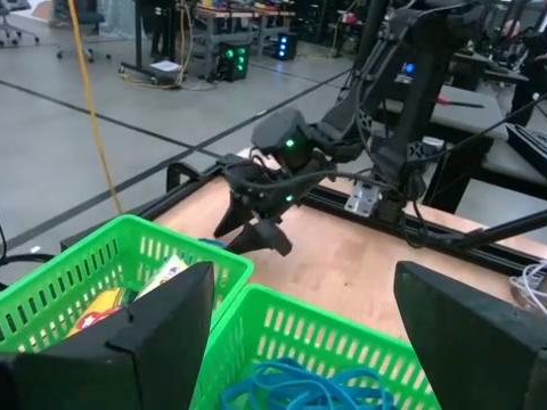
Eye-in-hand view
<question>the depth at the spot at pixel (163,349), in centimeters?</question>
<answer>6.8cm</answer>
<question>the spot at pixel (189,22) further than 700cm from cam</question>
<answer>no</answer>
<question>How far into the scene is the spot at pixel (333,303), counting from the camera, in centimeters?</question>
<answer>52.2cm</answer>
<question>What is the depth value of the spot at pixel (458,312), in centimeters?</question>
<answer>7.6cm</answer>
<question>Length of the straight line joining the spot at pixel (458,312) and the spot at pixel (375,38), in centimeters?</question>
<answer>109.6cm</answer>
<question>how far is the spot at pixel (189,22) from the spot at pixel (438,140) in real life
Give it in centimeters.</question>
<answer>394.7cm</answer>
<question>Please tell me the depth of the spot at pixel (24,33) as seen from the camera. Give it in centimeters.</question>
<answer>484.4cm</answer>
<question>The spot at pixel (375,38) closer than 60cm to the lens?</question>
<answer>no</answer>
